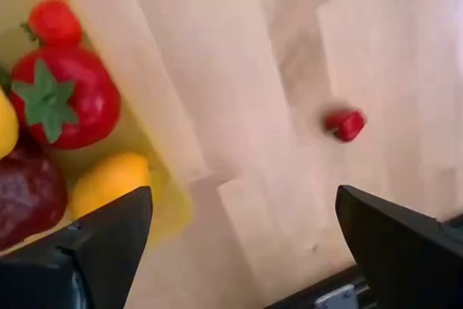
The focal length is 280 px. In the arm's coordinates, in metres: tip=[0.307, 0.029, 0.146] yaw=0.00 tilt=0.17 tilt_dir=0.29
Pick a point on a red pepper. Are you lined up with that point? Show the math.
Red pepper: at (345, 120)
Where the gripper would land: (199, 122)
Gap right in the image ~ 0.138 m
Gap up in the image ~ 0.002 m
Image right, in the arm's axes = (cos(yaw), sin(yaw)) = (cos(0.00), sin(0.00)) = (1.000, 0.000)
Image up, in the arm's axes = (-sin(yaw), cos(yaw)) = (0.000, 1.000)
Move = gap right * image right + gap up * image up = 0.138 * (1.000, 0.000) + 0.002 * (0.000, 1.000) = (0.138, 0.002) m
New position = tip + move = (0.307, 0.029) + (0.138, 0.002) = (0.445, 0.031) m
Distance to move = sqrt(0.138**2 + 0.002**2) = 0.138 m
Lined up (within 0.02 m)? 0.138 >= 0.02, so no
